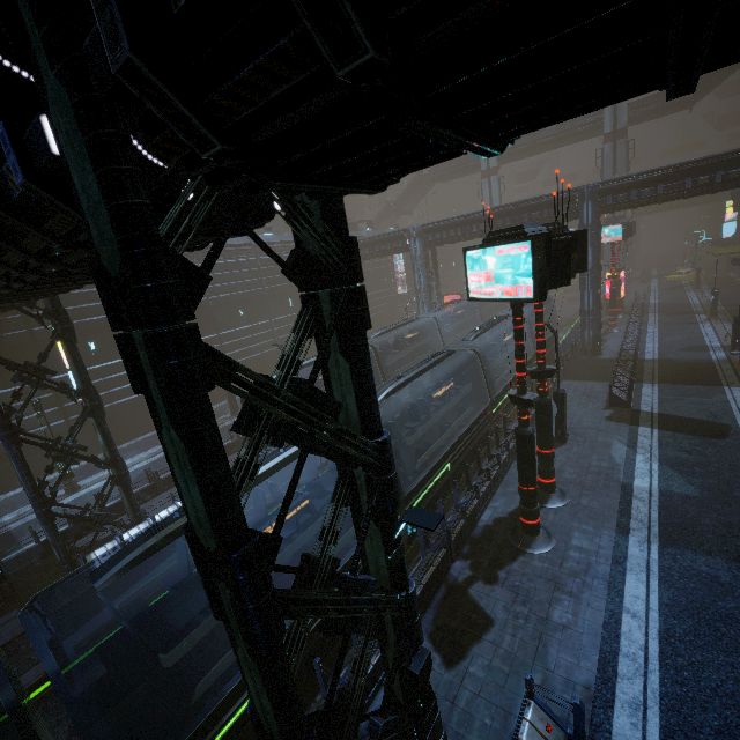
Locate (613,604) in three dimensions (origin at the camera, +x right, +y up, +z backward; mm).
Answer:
(6259, -6022, -9516)

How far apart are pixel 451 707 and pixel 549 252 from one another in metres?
10.1

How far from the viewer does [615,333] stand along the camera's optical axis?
33.1m

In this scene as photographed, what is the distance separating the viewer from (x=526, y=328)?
2367cm

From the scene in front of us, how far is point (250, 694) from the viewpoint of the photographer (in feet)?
16.2

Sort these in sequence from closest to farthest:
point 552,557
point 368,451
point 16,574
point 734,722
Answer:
point 368,451, point 734,722, point 552,557, point 16,574

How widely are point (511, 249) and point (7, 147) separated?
29.0 ft

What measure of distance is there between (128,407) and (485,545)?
2631 cm

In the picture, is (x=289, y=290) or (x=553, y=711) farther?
(x=289, y=290)

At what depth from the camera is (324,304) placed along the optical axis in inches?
217

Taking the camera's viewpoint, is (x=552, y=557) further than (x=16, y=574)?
No

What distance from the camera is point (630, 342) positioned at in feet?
92.5

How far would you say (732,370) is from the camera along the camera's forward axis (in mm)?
21781

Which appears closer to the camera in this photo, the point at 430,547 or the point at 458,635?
the point at 458,635

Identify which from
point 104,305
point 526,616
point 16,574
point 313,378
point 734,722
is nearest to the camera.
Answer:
point 104,305

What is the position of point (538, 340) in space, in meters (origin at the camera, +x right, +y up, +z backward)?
(5.57, 0.98, -12.26)

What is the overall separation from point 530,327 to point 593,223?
8.15 meters

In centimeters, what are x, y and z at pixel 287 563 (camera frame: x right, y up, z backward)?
(-244, -572, -1092)

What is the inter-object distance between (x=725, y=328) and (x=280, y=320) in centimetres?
3836

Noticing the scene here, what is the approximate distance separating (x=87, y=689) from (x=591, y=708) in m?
10.2

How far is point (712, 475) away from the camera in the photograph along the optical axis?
1346 cm

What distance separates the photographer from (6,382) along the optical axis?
22062 mm

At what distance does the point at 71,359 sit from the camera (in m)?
13.8
